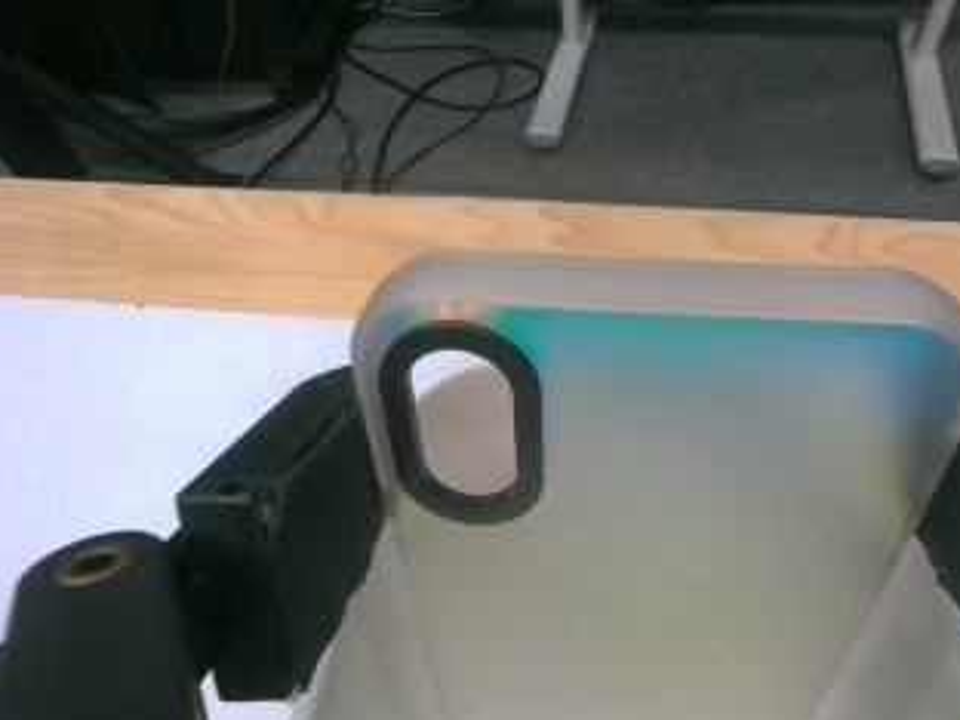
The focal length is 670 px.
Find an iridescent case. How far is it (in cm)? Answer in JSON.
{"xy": [635, 592], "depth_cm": 8.9}
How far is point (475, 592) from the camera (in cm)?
9.0
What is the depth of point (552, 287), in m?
0.069
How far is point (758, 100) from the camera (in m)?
1.392
